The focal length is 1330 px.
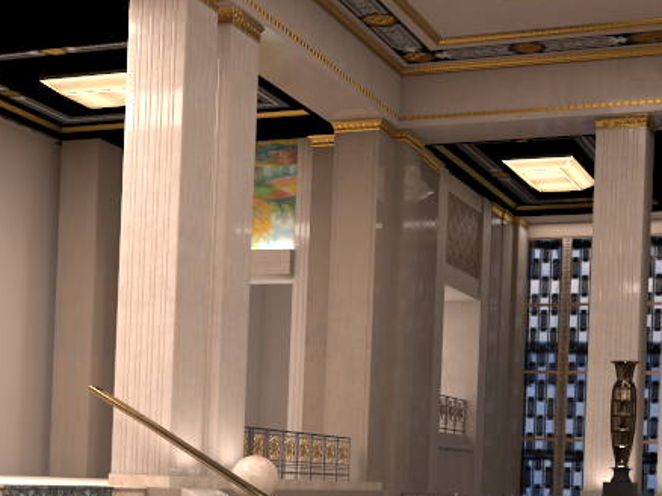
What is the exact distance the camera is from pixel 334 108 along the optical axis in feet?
63.6

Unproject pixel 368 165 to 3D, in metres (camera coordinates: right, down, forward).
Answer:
(0.54, -1.17, 19.79)

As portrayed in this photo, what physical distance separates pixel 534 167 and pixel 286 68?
6.21m

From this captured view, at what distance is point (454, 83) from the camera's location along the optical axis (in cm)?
2008

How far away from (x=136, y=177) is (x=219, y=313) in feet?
5.77

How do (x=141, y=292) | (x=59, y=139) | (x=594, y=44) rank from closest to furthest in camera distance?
(x=141, y=292) → (x=594, y=44) → (x=59, y=139)

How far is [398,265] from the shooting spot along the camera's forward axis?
20.1 meters

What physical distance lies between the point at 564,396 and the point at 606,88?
8700 mm

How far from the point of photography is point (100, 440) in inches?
835

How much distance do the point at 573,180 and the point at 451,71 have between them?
13.2 feet

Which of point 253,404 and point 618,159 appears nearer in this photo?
point 618,159

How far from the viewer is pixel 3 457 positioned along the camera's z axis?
800 inches

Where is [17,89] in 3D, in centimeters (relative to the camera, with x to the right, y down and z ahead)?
(-449, -222, 1973)

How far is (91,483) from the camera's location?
49.7ft

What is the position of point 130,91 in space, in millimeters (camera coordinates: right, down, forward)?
(-2136, -1638, 14685)

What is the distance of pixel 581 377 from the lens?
85.7 ft

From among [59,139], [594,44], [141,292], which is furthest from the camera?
[59,139]

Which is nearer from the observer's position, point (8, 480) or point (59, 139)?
point (8, 480)

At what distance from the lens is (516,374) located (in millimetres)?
26132

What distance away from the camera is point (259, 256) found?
20.9 m

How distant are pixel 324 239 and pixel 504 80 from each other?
354 centimetres

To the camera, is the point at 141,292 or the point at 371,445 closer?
the point at 141,292

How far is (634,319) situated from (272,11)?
658 cm
